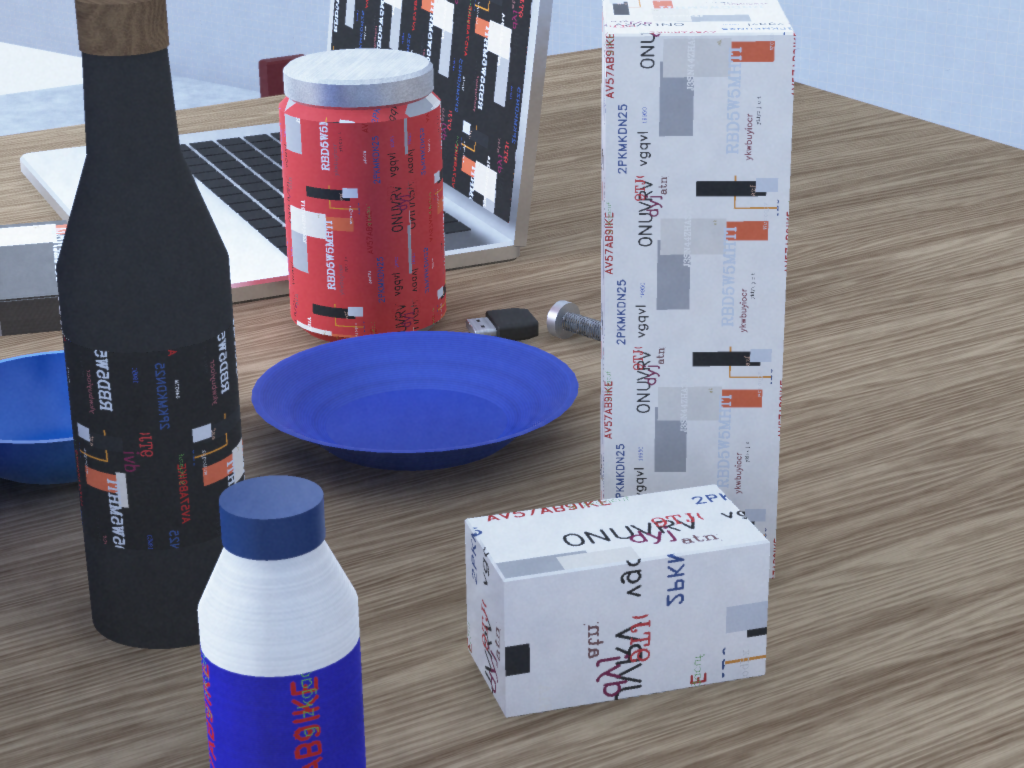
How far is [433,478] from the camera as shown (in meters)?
0.86

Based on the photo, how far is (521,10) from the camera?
1103mm

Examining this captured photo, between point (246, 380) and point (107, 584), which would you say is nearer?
point (107, 584)

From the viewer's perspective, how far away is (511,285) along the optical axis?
1.09 metres

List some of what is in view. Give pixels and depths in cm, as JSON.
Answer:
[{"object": "bottle", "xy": [280, 635], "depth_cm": 56.4}]

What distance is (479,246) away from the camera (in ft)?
3.67

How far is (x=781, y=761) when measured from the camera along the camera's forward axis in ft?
2.12

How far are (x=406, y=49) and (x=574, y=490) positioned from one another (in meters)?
0.49

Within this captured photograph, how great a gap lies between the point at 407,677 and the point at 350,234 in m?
0.34

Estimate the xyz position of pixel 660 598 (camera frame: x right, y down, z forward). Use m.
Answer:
(0.050, 0.073, 0.673)

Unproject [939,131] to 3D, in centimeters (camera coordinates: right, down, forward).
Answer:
(29.8, -17.6, 138.7)

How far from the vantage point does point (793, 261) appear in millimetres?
1124

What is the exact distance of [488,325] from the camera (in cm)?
101.3

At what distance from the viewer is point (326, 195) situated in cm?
97.7

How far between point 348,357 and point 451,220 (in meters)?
0.23

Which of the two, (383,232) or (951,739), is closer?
(951,739)

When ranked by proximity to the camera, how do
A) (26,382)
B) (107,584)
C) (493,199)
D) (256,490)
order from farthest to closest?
(493,199), (26,382), (107,584), (256,490)

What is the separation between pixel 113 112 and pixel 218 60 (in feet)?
16.21
